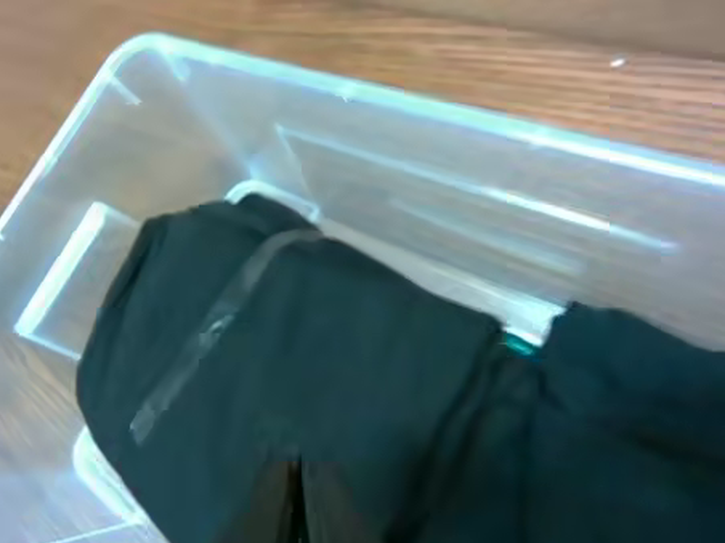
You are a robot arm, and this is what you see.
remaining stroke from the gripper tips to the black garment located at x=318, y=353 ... 12.0 cm
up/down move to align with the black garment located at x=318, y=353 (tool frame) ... down by 4.8 cm
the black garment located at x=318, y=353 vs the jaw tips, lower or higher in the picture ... higher
